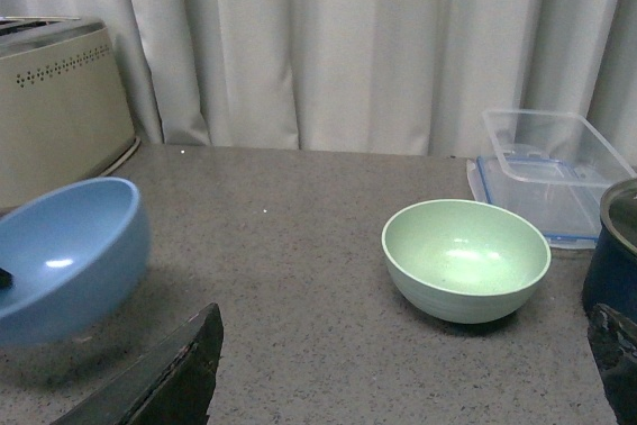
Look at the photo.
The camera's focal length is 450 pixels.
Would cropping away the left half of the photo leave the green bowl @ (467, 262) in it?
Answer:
yes
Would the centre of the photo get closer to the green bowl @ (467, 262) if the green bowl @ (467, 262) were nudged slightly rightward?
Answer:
no
